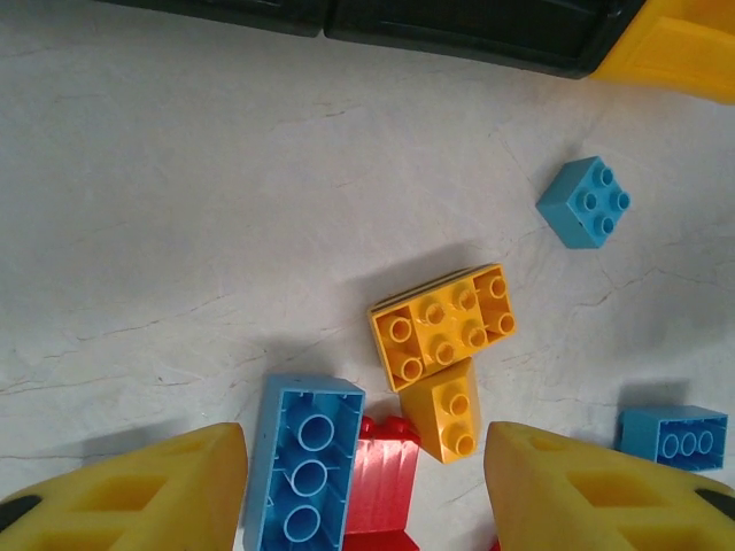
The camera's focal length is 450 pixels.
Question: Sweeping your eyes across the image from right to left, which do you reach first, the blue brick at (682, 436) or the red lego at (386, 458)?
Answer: the blue brick

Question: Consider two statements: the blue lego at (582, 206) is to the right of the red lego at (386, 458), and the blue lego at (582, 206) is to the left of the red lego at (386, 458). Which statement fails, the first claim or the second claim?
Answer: the second claim

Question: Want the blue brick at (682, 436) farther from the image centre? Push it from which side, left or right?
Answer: left

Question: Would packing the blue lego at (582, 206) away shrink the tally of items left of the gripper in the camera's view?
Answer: no

